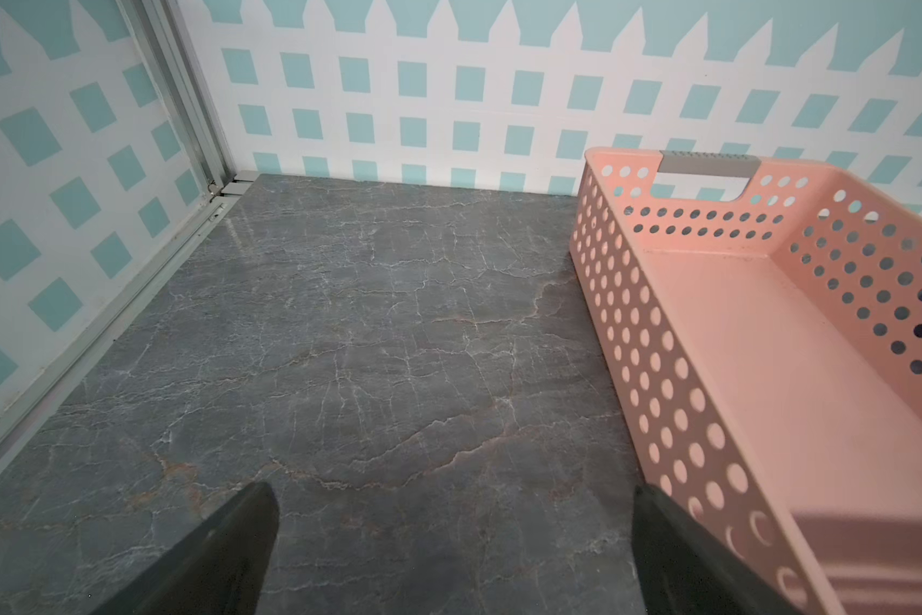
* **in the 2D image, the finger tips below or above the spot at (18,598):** above
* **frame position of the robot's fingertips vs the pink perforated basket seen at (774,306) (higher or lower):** lower
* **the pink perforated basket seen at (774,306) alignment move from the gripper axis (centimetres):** right: 26 / down: 5
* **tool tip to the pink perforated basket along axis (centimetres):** 19
